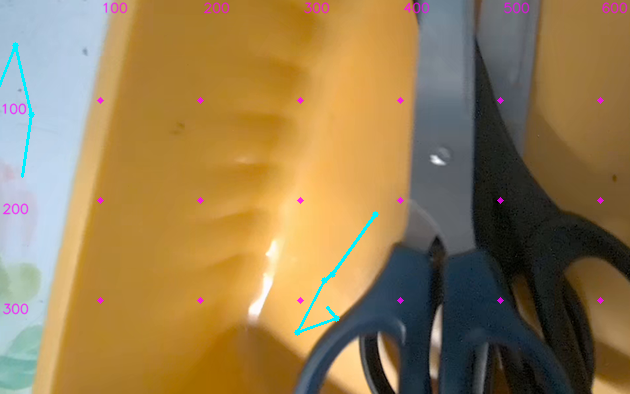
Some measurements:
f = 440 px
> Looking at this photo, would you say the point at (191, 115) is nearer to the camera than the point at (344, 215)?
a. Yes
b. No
a.
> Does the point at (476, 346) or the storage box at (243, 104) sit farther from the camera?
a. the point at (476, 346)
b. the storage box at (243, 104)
b.
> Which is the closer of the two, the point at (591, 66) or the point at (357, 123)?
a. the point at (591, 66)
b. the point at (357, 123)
a.
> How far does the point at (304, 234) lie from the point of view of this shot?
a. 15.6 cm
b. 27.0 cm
a.
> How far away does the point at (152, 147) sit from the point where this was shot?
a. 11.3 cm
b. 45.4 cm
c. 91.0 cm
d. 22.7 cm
a.
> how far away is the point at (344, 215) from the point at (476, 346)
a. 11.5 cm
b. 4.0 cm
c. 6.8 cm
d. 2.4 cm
c.
